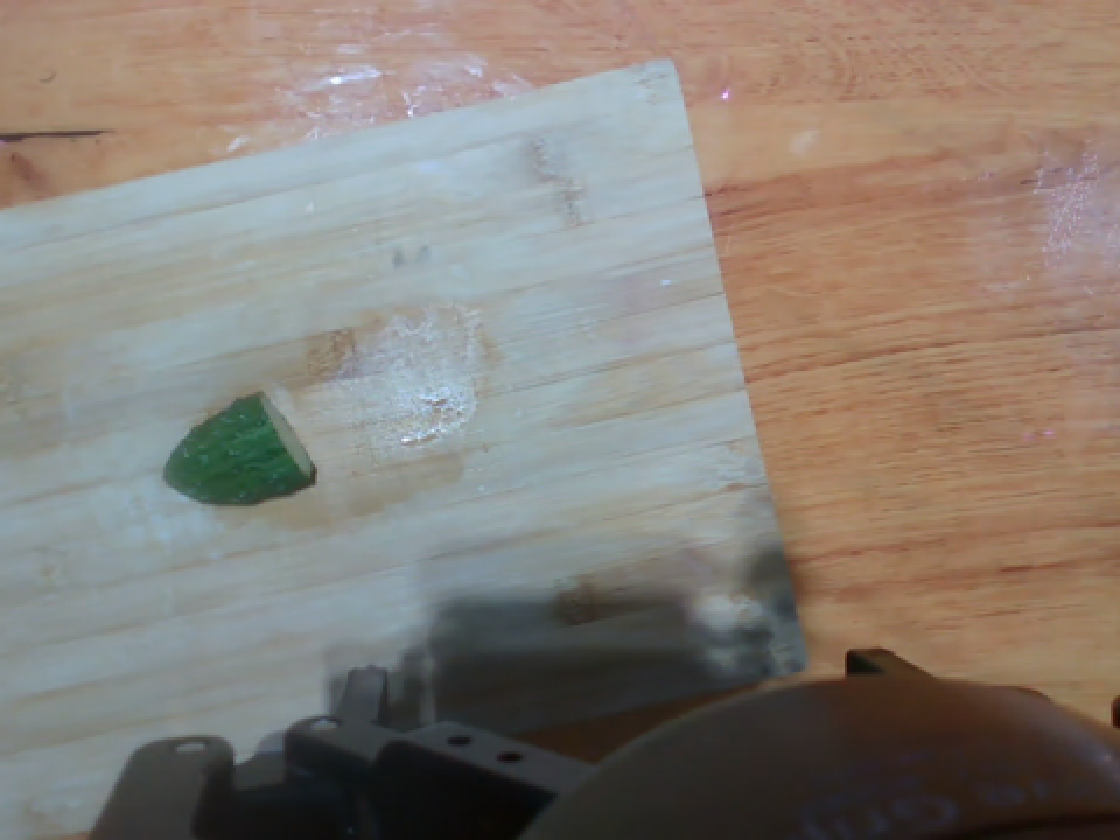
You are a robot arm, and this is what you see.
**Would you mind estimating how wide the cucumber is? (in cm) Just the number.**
4.6

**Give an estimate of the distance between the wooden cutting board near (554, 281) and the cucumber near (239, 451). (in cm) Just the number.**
13.7

